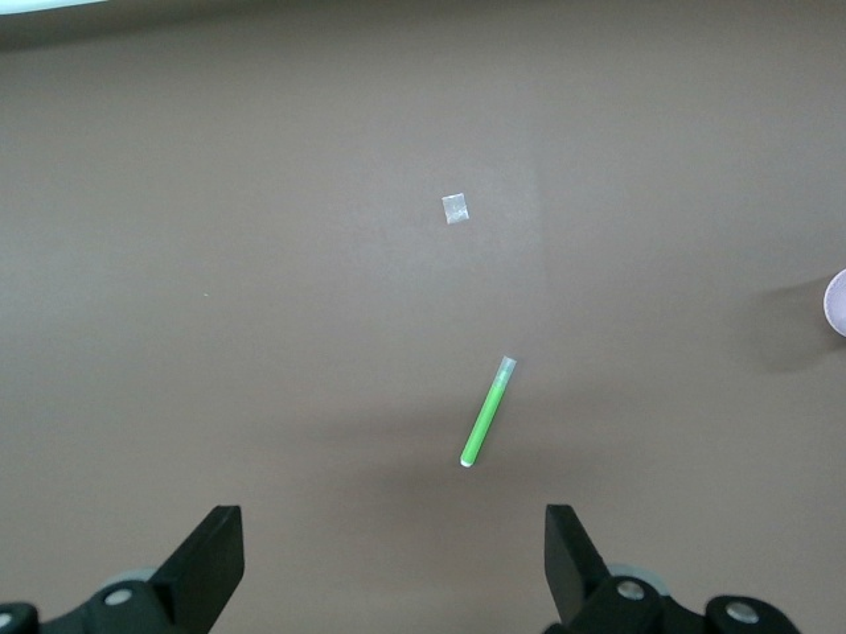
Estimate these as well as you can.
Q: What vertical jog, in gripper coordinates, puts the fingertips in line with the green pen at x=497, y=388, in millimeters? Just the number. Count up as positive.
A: -48
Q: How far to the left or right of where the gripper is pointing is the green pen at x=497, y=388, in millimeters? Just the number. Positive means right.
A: +88
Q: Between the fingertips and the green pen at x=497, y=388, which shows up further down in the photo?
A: the fingertips
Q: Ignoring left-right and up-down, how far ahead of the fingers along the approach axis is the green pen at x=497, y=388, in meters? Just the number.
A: 0.406
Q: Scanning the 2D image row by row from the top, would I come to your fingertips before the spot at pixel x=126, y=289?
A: no
